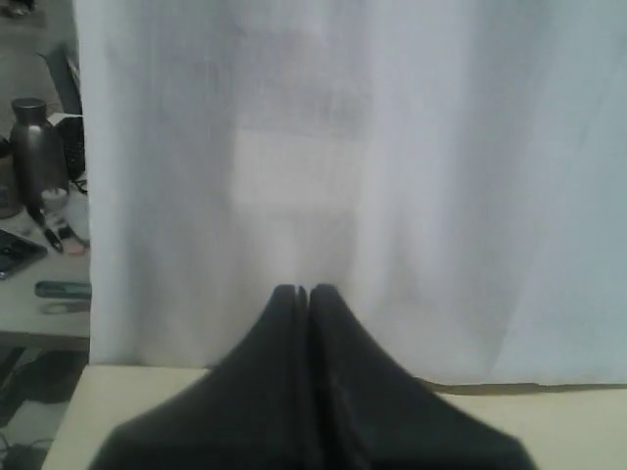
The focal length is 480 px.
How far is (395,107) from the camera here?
1.287 feet

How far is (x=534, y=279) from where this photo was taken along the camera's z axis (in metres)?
0.487

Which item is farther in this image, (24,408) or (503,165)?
(24,408)

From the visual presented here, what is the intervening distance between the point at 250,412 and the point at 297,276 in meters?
0.410

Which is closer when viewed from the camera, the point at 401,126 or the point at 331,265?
the point at 401,126

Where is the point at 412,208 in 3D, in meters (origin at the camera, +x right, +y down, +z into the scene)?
(0.093, -0.004, 0.441)

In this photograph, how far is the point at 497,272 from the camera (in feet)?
1.577

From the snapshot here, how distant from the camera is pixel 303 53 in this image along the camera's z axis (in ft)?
1.203

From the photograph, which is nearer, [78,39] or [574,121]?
[78,39]

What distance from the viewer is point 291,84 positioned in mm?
379

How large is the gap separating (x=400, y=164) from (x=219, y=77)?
16.7cm

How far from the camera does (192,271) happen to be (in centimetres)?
47.4

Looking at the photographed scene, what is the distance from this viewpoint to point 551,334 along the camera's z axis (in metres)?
0.527

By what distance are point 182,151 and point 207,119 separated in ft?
0.120

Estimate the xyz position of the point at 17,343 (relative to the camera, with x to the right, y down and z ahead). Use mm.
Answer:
(-349, 155, 578)

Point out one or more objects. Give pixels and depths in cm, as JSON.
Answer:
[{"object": "dark bottle", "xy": [36, 146], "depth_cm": 76.1}]

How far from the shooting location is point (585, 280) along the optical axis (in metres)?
0.493

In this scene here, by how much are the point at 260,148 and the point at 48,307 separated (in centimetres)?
39.6
